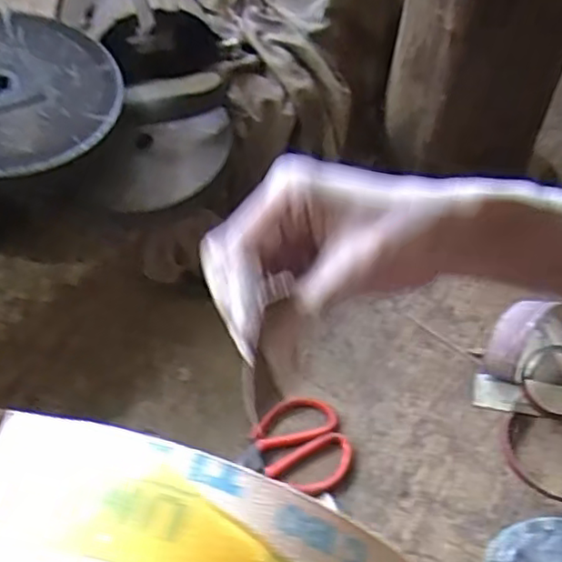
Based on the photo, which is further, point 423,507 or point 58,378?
point 58,378

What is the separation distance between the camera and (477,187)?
0.323 metres

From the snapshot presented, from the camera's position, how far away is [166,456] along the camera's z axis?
6.32 inches

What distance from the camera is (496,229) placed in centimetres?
32.1

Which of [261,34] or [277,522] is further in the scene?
[261,34]

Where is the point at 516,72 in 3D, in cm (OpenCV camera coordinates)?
(27.2, -23.9, 75.3)

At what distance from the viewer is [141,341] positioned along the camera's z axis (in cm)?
70.4

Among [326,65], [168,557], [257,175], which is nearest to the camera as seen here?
[168,557]

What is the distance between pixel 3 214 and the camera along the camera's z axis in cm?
69.3

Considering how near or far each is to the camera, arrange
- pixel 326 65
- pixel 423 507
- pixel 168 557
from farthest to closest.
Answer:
pixel 326 65 → pixel 423 507 → pixel 168 557

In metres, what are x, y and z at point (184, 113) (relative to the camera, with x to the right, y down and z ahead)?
(-0.103, -0.178, 0.714)

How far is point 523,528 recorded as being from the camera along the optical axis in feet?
1.900

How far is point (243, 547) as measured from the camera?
0.148 m

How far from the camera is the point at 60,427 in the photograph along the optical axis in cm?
18.1

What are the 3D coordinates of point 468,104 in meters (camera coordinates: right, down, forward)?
(0.223, -0.208, 0.772)

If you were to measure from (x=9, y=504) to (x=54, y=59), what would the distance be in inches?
24.53

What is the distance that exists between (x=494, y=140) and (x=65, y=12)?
0.628 m

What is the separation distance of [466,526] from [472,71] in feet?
1.616

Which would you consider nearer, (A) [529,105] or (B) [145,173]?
(B) [145,173]

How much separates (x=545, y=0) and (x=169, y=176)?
432 mm

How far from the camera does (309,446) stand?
0.639 meters

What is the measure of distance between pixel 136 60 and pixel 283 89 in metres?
0.178

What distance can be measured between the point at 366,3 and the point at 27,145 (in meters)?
0.487
